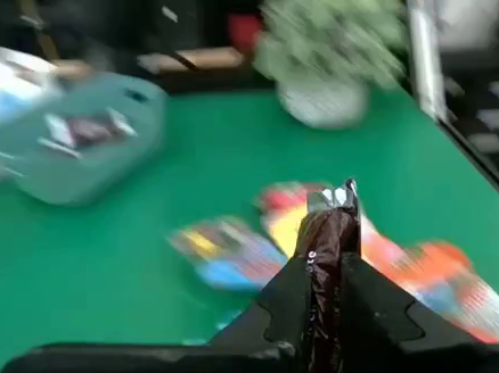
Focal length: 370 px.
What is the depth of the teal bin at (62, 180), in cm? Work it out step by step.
Actual size ≈ 15.2 cm
Opposite edges: (13, 178), (164, 101)
Size in the image = sqrt((164 - 13)^2 + (178 - 101)^2) = 169 px
Distance = focal length * actual size / size in the image = 370 * 15.2 / 169 = 33.3 cm
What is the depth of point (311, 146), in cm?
39.1
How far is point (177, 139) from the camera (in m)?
0.409
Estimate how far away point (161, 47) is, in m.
0.492
